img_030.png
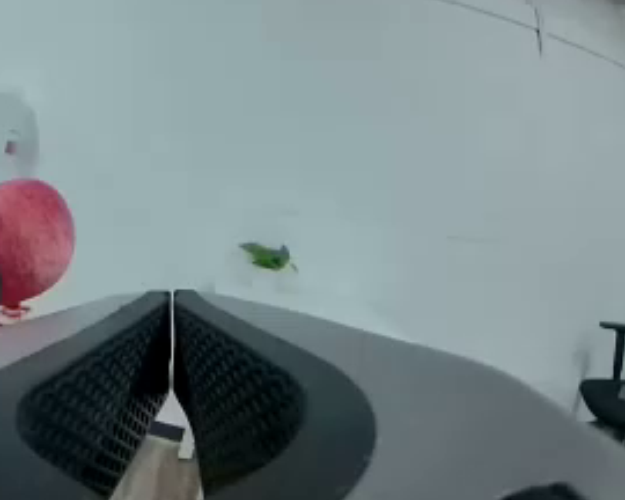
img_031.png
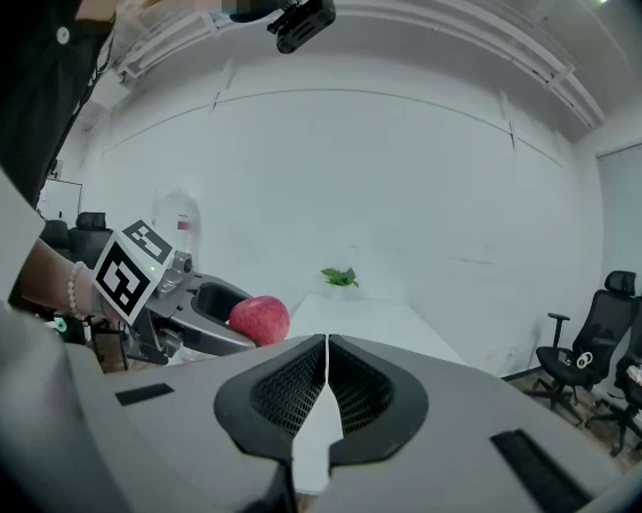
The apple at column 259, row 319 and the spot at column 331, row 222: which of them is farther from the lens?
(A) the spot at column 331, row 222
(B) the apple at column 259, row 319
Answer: (A)
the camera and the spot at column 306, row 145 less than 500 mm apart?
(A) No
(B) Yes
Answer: (A)
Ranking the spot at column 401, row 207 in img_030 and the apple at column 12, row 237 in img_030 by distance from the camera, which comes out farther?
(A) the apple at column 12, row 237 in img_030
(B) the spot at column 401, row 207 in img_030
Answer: (B)
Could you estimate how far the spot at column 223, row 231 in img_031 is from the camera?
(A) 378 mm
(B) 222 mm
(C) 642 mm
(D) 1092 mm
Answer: (D)
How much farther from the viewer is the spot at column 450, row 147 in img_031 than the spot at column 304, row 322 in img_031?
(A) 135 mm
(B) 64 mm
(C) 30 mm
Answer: (A)
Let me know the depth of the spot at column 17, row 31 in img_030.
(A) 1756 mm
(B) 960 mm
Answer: (B)
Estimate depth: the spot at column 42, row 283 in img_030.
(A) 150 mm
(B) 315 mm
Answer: (A)
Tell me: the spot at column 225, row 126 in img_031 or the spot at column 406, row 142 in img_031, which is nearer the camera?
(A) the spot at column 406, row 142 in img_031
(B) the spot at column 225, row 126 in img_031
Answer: (A)
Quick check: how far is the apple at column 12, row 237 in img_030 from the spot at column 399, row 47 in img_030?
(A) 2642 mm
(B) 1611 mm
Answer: (B)
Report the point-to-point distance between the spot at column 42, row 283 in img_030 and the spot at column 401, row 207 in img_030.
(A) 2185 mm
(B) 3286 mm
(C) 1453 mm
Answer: (C)
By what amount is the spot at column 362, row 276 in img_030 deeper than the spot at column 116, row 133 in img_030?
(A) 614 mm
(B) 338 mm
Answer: (B)
